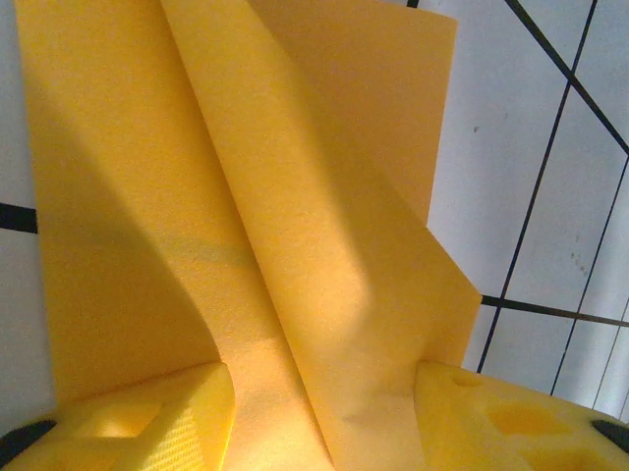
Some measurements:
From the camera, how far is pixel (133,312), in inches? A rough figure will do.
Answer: 3 in
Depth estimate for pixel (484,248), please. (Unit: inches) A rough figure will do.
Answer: 6 in
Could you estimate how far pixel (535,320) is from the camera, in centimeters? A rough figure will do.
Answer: 19 cm
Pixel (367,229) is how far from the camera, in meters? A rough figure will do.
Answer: 0.09 m
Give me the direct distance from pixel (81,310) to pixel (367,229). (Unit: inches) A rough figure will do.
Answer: 2 in
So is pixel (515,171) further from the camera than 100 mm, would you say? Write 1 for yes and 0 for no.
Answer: 1
